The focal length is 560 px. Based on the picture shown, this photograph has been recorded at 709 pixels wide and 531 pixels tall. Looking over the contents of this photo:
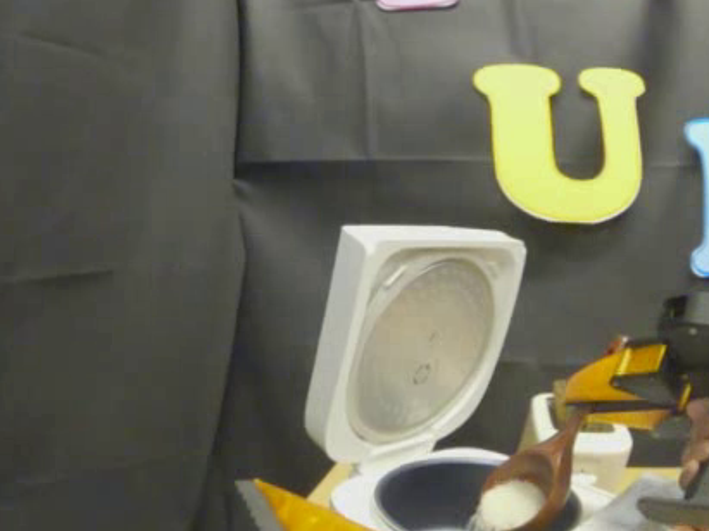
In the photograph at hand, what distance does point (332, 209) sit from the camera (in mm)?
1112

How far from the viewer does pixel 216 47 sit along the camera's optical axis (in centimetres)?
107.6

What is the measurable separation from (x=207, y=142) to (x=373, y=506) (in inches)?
32.71

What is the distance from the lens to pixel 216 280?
1.089 m

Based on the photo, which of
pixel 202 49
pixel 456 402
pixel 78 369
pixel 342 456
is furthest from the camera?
pixel 202 49

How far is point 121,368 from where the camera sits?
0.864m

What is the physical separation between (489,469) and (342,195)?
27.27 inches

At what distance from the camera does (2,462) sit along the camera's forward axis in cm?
63.3

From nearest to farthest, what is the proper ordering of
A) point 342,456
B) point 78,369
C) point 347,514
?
point 347,514, point 342,456, point 78,369

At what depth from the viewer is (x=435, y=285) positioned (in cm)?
55.3

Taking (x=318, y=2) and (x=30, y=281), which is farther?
(x=318, y=2)

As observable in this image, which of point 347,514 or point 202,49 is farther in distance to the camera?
point 202,49

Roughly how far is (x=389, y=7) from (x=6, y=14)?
0.799m

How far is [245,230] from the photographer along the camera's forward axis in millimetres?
1141

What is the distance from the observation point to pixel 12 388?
2.124 ft

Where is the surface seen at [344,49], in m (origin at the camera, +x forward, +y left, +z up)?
(1.115, -0.014, 0.514)

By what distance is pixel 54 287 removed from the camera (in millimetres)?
715

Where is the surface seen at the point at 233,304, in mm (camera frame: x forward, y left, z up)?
(1143, 254, -93)

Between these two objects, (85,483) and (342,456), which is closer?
(342,456)

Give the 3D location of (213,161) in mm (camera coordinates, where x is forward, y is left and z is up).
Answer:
(1063, 276, 238)

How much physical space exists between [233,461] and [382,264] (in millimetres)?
857

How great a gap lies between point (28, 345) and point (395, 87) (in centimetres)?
88.4

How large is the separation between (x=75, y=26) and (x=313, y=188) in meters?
0.583
